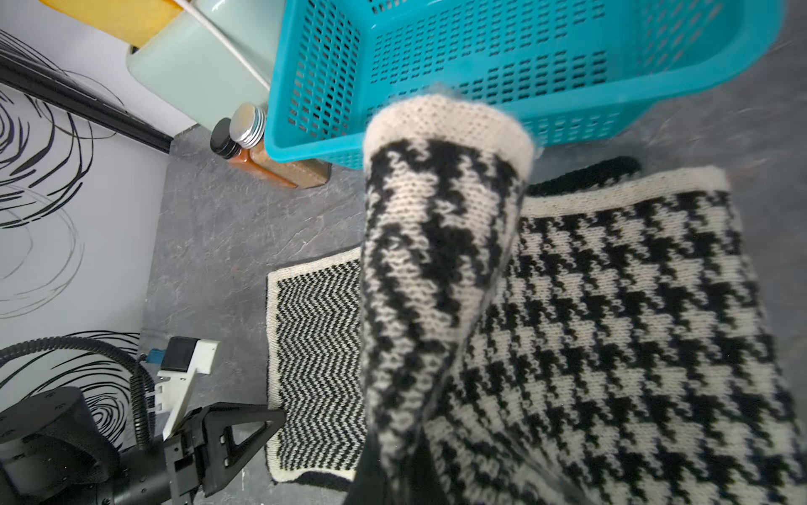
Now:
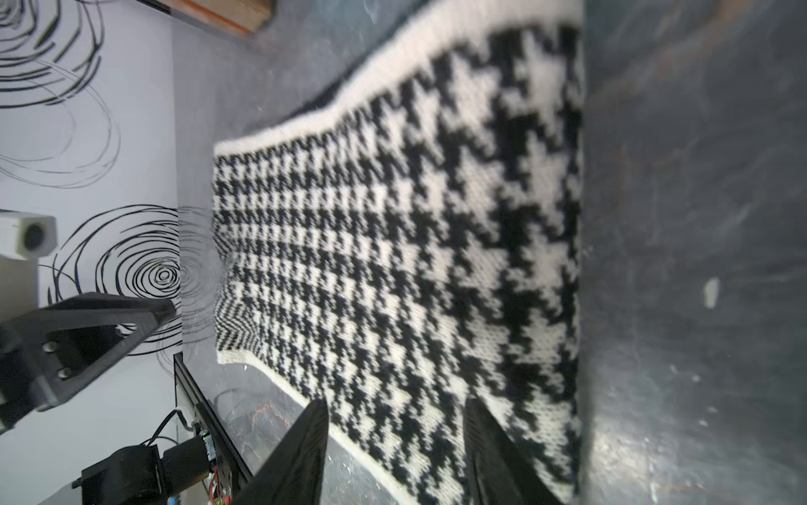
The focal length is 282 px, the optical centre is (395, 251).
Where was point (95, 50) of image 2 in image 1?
[78, 177]
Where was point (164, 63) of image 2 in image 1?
[148, 189]
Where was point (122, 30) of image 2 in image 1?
[111, 161]
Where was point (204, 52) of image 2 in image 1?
[221, 190]
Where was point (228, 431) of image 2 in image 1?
out of view
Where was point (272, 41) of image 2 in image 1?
[324, 196]
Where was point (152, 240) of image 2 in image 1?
[95, 373]
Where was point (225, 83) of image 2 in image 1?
[253, 218]
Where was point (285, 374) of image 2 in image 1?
hidden
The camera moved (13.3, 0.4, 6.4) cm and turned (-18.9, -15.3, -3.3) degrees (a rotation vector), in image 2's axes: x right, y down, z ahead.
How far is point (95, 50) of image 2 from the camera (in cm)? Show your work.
Same point in image 1: (78, 177)
Lens distortion: small, but non-square pixels can throw off triangulation
Estimated depth: about 54.0 cm
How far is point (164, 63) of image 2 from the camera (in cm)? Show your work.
Same point in image 1: (148, 189)
Lens distortion: small, but non-square pixels can throw off triangulation
Estimated depth: about 60.5 cm
